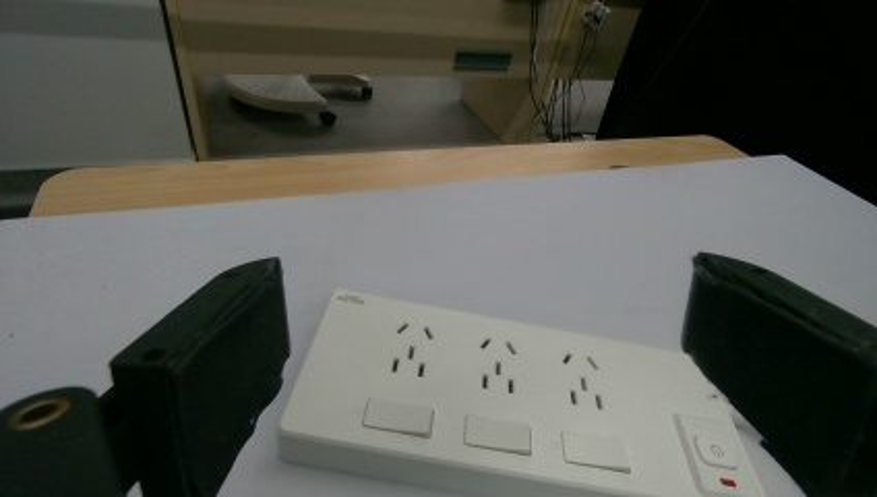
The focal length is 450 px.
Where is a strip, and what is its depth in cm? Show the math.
Location: (507, 404)
Edges: (301, 374), (745, 455)
Size in the image = √((745 - 301)² + (455 - 374)²) = 451 px
True size ≈ 21.1 cm
Depth = focal length × true size / size in the image = 450 × 21.1 / 451 = 21.1 cm
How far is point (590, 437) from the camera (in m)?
0.203
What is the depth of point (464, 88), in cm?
212.6
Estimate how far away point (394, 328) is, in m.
0.233
